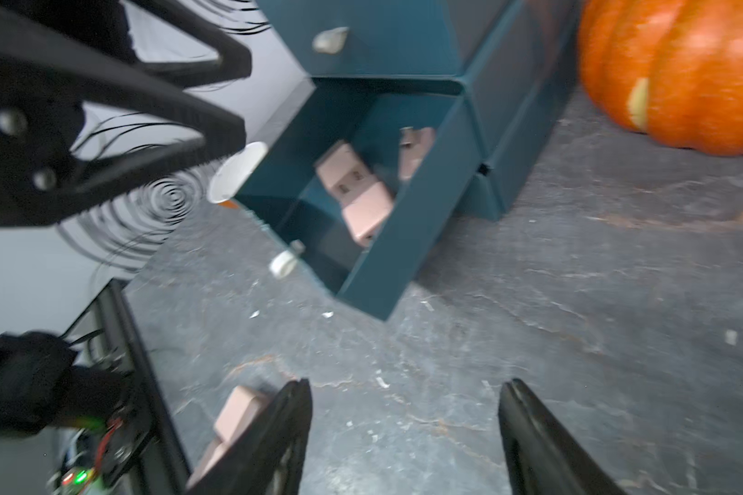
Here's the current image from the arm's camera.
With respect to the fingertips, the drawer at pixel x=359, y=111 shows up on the left side of the frame.
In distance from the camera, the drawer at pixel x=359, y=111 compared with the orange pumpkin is farther.
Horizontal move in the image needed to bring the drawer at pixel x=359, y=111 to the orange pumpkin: right.
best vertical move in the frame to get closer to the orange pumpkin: up
